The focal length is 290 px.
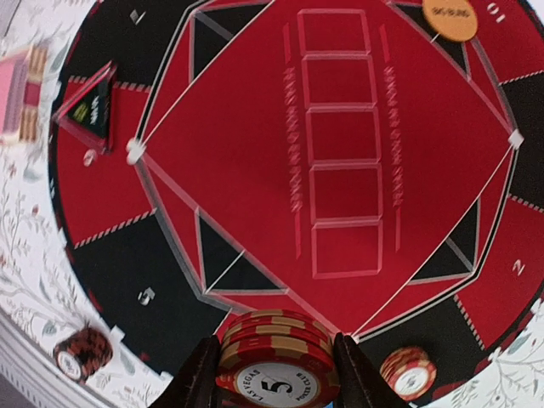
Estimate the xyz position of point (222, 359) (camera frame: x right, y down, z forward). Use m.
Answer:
(-0.015, 0.047, 0.078)

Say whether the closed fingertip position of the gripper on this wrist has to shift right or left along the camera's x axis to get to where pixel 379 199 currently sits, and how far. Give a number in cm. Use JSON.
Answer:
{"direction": "right", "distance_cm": 6.8}

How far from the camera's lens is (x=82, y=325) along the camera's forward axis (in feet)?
0.690

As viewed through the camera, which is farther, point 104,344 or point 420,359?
point 104,344

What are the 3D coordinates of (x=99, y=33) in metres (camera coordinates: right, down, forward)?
(-0.144, -0.139, 0.182)

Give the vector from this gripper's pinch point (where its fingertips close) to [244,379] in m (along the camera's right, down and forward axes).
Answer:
(-0.010, 0.001, -0.017)

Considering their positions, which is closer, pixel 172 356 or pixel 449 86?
pixel 449 86

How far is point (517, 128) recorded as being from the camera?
16.8cm

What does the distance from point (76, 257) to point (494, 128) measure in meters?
0.347

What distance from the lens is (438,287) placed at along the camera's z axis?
18.4 centimetres

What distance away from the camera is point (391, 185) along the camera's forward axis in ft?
0.589

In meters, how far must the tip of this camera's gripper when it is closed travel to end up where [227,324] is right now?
0.115

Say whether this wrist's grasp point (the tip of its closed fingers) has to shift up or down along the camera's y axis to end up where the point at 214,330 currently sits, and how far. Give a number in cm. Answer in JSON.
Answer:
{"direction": "down", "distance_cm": 4.2}

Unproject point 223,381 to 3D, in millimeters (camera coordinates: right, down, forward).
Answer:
(-15, 55, 77)

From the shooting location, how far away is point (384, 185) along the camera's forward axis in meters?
0.180

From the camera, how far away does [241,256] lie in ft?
0.625

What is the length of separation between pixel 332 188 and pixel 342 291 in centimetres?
7.0

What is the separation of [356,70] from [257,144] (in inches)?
3.27

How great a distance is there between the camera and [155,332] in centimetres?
20.2

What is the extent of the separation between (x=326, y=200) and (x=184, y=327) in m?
0.141

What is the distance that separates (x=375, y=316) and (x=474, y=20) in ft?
0.793

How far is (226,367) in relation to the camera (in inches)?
3.01

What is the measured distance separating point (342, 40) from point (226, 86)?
8.5 cm

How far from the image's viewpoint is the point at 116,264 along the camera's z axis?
0.652ft
